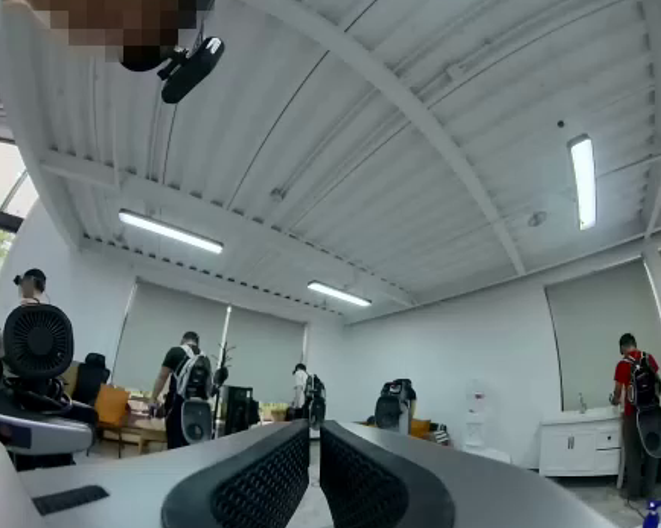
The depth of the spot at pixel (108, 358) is 2.33 meters.
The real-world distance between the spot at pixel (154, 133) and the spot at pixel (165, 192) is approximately 0.64 meters.
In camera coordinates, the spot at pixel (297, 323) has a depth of 4.57 meters.
